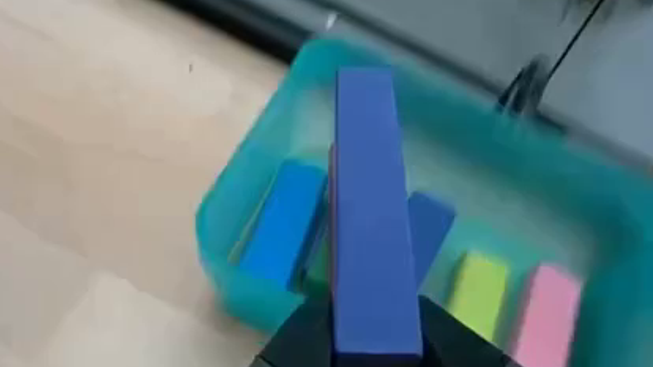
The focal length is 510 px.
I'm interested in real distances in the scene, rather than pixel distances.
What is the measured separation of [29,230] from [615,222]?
277 mm

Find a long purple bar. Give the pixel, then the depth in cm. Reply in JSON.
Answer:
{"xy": [366, 222], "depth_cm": 9.9}

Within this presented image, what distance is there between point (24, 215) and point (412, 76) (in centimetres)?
18.6

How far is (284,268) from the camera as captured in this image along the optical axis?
0.224 meters

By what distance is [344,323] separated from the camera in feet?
0.271

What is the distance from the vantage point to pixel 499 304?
0.796 ft

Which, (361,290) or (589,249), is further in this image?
(589,249)

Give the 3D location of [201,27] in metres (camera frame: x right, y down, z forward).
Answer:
(-0.075, -0.093, 0.313)

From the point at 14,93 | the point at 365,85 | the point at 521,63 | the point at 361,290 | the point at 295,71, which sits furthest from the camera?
the point at 521,63

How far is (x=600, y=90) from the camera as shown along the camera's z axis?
176.6 centimetres

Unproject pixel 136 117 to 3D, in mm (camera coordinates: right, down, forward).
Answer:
(-99, -34, 268)

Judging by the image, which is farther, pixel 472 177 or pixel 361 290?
pixel 472 177

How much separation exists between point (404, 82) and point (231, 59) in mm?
114

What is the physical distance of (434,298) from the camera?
0.250 meters

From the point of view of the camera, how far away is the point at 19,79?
0.265 meters

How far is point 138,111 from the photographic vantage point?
0.270 metres

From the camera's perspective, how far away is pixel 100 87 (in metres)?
0.273

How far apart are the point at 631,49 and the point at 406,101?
2.063m
